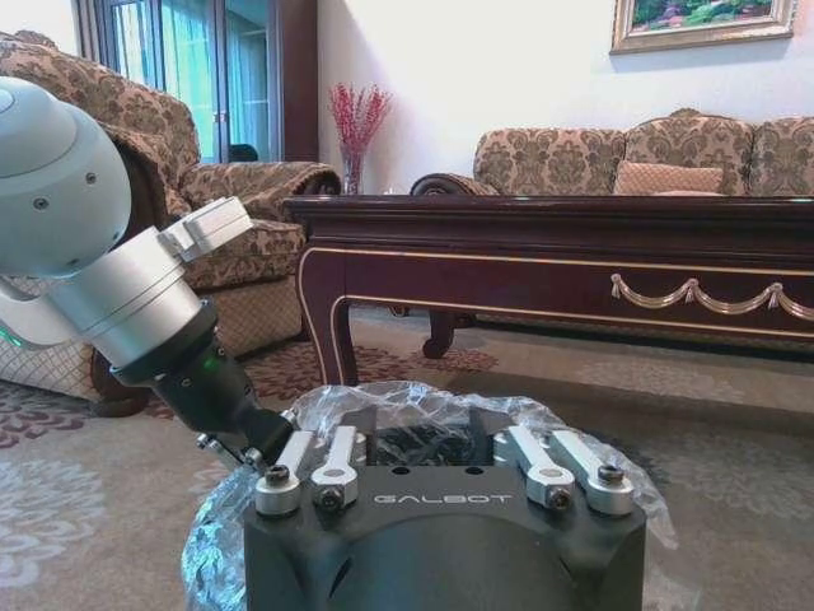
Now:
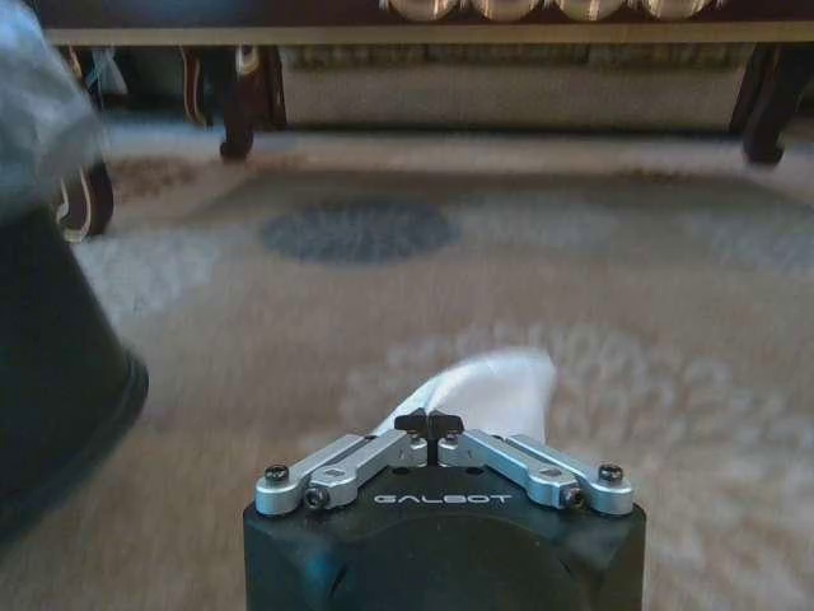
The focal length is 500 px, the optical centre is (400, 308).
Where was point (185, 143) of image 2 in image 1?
[388, 331]
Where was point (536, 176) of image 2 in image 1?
[736, 413]
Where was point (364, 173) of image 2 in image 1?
[554, 388]
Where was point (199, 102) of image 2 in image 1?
hidden
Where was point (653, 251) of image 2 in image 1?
out of view
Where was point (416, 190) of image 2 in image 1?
[610, 417]
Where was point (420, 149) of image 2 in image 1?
[604, 361]
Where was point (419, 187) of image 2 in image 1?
[612, 413]
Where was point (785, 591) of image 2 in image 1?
out of view
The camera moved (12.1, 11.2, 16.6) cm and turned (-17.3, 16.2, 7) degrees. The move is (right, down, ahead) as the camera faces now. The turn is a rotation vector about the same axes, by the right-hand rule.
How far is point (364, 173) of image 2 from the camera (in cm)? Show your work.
Same point in image 1: (554, 388)
Lens distortion: small
Without the rotation = (554, 388) rotated by (17.3, -16.2, -7) degrees = (407, 225)
Parallax in y = 225 - 173 = 52 px
Pixels from centre = 225 - 308 = -83 px
Depth = (focal length * move down - pixels from centre * move ahead) / parallax = (500 * 11.2 - (-83) * 16.6) / 52 = (5600 - (-1377.8)) / 52 = 6977.8 / 52 = 134.2 cm
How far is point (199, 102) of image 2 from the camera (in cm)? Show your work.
Same point in image 1: hidden, so can't triangulate
Estimated depth ≈ 206.9 cm
